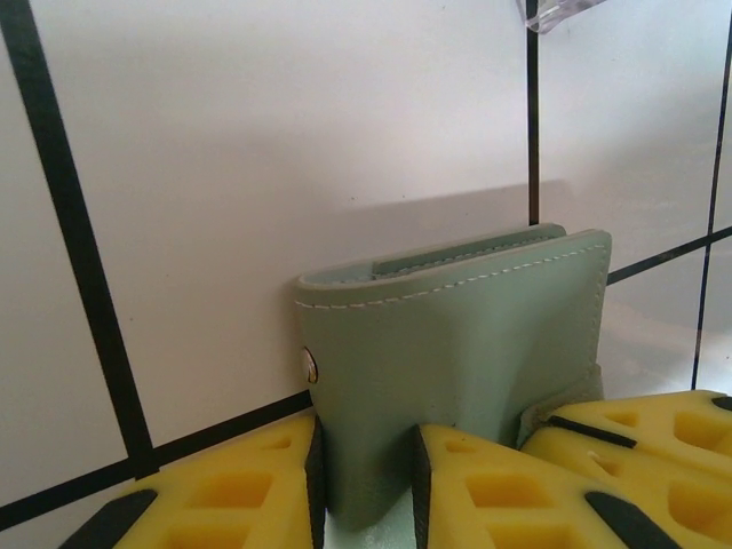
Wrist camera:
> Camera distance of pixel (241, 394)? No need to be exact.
Looks like 84 millimeters.
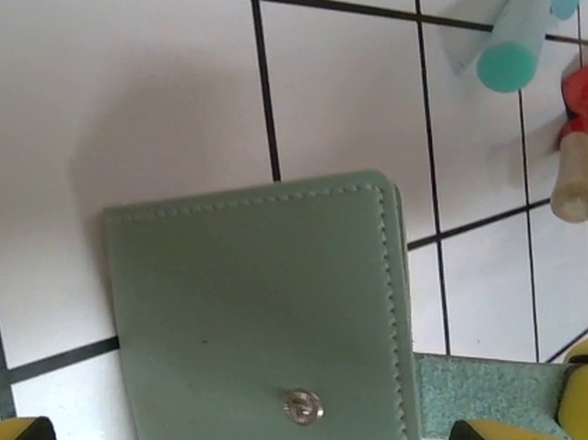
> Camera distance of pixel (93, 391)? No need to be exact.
Looks like 143 millimeters.
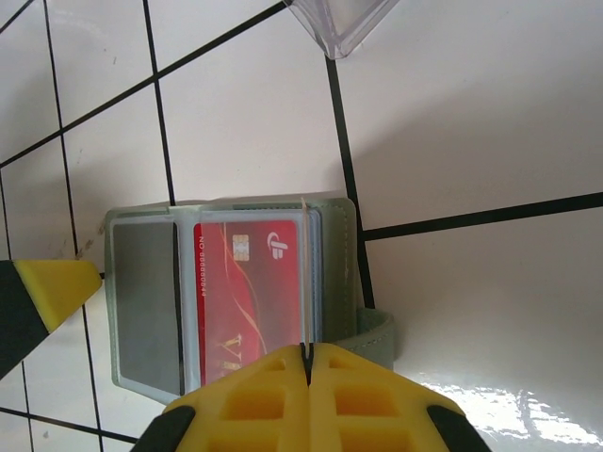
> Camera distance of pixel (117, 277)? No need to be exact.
Looks like 207 millimeters.
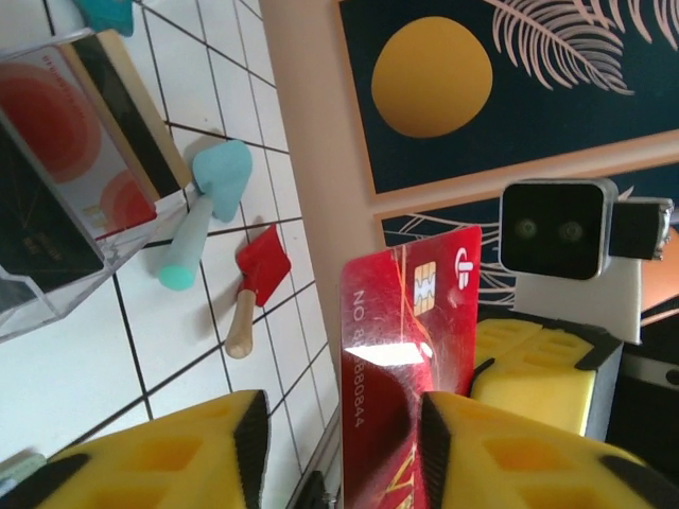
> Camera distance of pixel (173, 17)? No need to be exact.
Looks like 395 millimeters.
